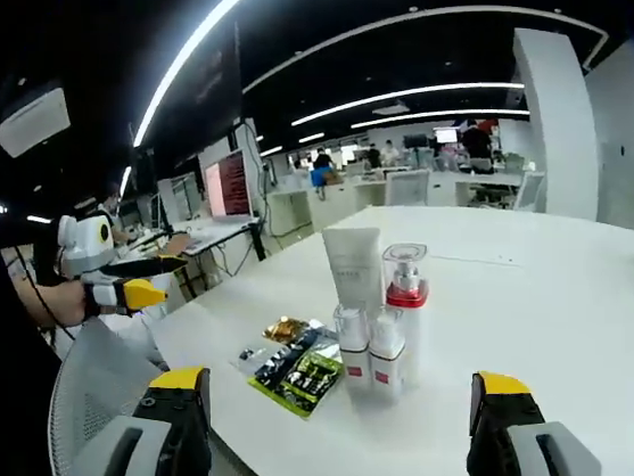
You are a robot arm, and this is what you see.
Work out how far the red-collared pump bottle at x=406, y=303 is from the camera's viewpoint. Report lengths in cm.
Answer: 19.8
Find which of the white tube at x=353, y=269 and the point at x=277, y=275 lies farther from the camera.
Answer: point at x=277, y=275
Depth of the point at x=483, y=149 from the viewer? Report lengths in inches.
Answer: 127.3
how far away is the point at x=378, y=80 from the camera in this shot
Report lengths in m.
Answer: 3.732
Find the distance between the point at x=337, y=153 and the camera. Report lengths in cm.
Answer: 544.7
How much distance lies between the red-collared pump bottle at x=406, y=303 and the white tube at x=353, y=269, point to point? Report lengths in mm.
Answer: 62
